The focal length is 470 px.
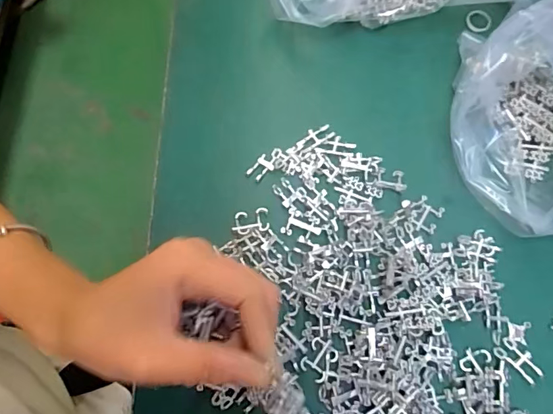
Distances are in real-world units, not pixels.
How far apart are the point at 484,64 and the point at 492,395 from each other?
0.234 m

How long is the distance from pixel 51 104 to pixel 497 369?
3.820 feet

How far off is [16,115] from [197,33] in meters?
0.944

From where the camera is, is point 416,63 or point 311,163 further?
point 416,63

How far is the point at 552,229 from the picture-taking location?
0.334 meters

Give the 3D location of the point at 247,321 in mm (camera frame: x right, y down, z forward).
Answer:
(-14, 52, 212)

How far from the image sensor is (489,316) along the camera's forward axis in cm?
35.0

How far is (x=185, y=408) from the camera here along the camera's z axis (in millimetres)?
330

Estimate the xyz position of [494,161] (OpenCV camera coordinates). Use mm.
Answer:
(177, -38, 382)

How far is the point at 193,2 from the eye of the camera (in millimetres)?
429

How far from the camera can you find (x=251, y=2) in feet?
1.428

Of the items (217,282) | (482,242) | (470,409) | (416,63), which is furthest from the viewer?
(416,63)

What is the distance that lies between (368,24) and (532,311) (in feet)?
0.907

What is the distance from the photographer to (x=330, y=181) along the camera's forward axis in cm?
38.0

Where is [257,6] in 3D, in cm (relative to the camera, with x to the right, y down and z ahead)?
(-1.9, -19.1, 43.7)

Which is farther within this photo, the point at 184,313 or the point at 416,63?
the point at 416,63

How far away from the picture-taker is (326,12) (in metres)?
0.382

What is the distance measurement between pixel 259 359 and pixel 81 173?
3.660ft

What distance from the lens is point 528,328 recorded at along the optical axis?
35.1 centimetres

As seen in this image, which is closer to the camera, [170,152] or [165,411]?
[165,411]

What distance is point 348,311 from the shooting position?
34.5cm

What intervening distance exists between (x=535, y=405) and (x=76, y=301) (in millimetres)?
317

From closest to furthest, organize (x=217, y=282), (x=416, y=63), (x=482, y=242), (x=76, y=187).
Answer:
(x=217, y=282) < (x=482, y=242) < (x=416, y=63) < (x=76, y=187)
